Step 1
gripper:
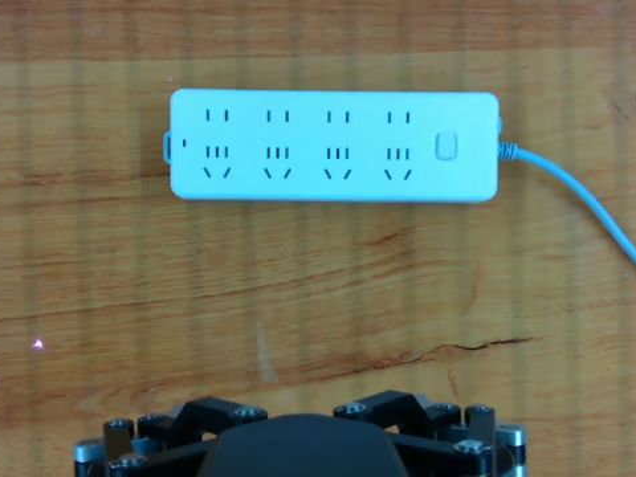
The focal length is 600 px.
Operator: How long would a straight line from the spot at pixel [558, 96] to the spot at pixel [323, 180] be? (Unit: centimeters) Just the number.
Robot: 19
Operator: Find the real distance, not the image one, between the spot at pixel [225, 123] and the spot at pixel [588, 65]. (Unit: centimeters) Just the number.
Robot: 27
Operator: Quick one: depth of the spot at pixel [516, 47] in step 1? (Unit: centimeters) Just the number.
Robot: 44
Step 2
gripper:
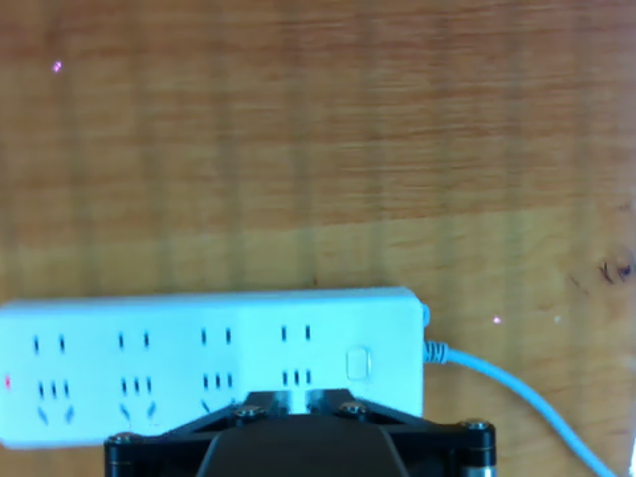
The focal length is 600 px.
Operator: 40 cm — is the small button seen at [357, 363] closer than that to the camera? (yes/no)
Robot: Yes
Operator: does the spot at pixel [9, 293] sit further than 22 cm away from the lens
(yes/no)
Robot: Yes
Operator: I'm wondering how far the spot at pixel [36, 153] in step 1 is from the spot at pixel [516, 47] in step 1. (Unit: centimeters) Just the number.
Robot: 36
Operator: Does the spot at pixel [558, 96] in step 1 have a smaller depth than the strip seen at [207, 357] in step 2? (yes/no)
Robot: No
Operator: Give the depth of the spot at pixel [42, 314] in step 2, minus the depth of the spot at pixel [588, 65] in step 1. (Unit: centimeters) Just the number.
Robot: -15
